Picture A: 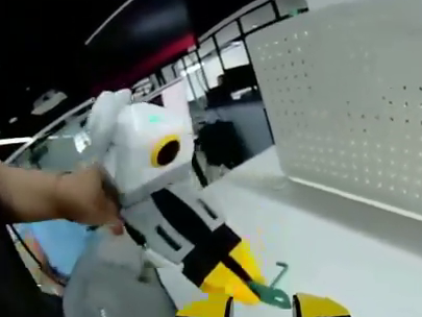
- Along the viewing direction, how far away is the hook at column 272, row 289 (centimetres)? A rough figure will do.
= 14
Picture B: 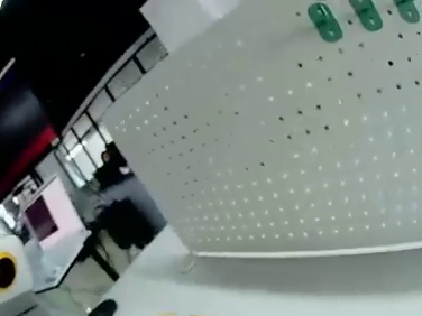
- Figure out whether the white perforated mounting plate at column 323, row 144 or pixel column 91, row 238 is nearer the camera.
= white perforated mounting plate at column 323, row 144
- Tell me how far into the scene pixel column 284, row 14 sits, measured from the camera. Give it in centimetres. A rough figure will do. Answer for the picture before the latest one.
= 318
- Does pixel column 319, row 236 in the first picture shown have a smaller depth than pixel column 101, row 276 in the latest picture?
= yes
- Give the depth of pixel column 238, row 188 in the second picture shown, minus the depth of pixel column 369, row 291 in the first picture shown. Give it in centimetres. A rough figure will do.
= 17
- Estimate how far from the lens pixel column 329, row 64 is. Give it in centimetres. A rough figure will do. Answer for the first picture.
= 31
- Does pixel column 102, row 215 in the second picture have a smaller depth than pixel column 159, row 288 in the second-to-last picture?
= no
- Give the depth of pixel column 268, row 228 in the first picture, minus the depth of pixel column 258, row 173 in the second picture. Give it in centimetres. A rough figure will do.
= 7
